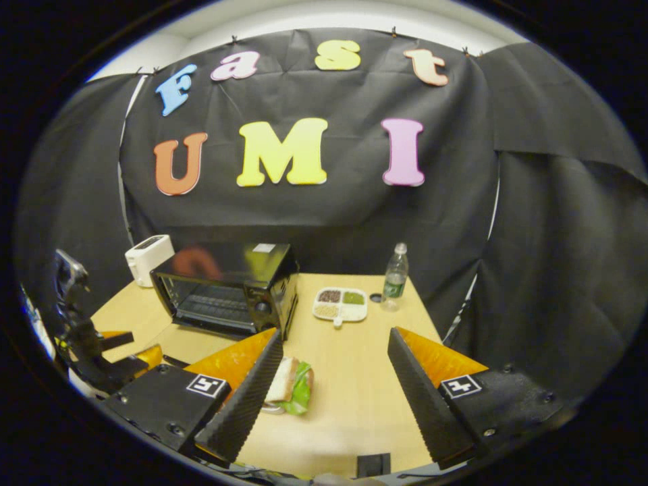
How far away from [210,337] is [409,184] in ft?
2.648

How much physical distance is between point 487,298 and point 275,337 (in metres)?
0.882

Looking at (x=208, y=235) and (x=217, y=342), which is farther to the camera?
(x=208, y=235)

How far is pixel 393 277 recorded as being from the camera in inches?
21.00

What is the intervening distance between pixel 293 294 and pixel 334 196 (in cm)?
38.9

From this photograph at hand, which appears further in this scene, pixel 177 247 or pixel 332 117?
pixel 177 247

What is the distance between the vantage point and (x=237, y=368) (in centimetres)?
8.7

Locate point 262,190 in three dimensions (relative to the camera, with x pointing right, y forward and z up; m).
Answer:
(-0.217, 0.725, 0.213)

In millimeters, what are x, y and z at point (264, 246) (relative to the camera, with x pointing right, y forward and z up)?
(-161, 574, -11)

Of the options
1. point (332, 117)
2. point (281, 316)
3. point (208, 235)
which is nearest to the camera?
point (281, 316)

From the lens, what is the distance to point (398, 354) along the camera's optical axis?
0.112 m

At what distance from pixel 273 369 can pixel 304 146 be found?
73.2 centimetres

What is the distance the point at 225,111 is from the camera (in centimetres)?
62.2

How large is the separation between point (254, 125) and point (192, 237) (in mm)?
562

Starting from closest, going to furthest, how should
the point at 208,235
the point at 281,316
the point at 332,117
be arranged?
the point at 281,316
the point at 332,117
the point at 208,235

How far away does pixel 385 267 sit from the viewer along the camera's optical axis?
781 mm

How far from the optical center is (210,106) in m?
0.605

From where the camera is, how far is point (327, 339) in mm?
468

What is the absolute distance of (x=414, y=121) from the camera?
598mm

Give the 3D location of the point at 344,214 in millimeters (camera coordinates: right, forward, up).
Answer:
(70, 736, 109)

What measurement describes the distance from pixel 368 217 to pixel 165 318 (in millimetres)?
779

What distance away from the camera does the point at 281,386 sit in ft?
0.812
